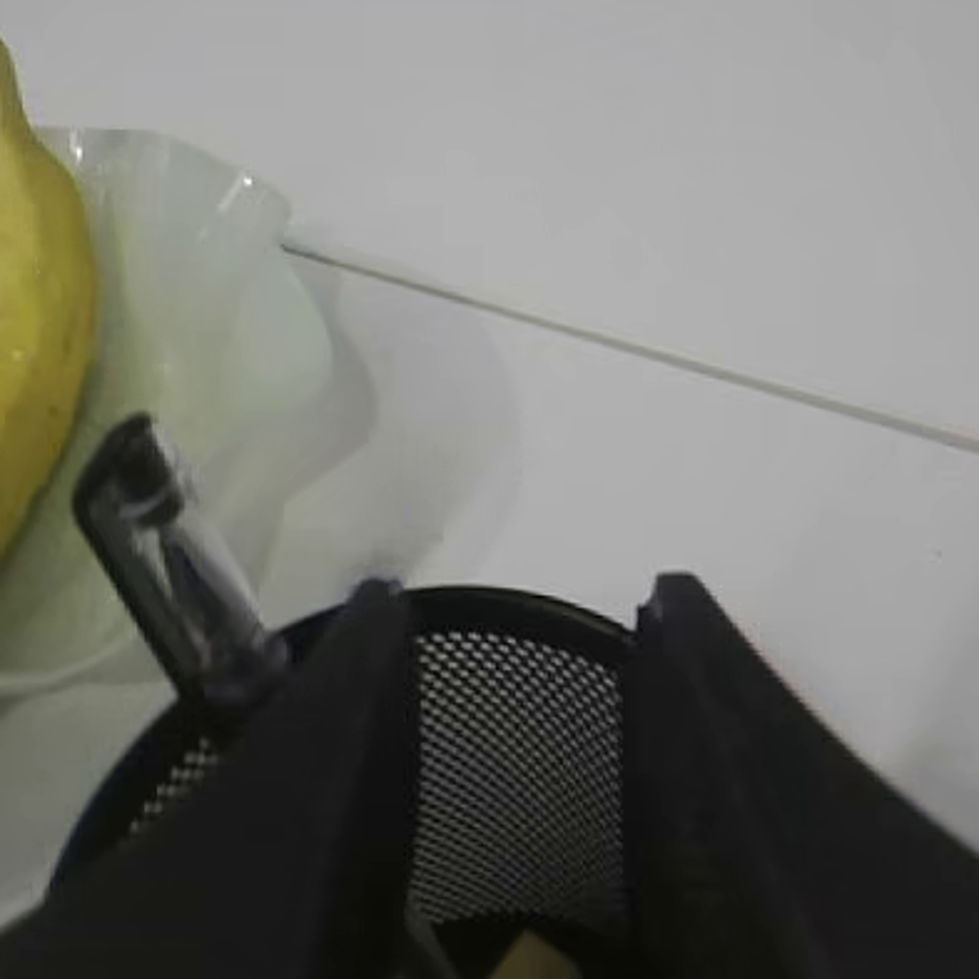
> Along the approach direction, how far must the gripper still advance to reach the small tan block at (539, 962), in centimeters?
around 4.6 centimeters
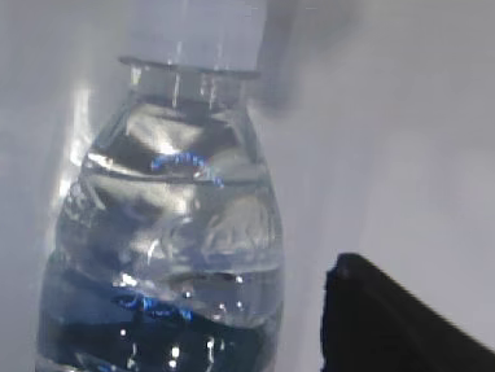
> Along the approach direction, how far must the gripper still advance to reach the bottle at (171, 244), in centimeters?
around 1.7 centimeters
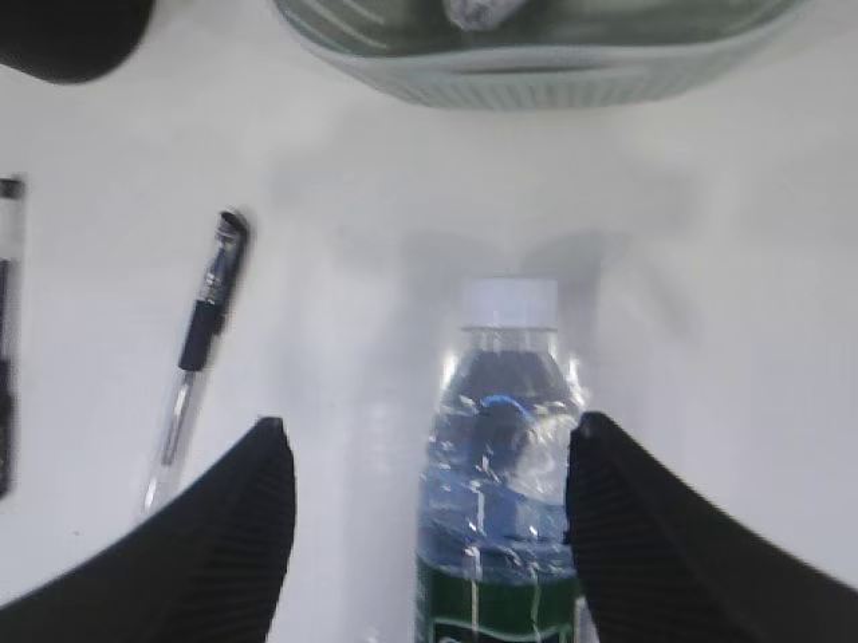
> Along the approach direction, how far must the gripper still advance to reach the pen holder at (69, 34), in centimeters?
around 18.8 centimeters
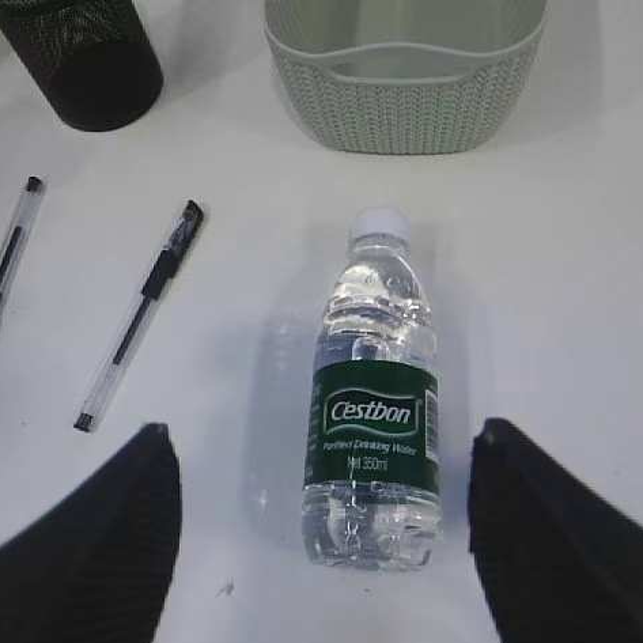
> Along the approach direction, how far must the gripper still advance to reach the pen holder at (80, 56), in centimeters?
around 33.5 centimeters
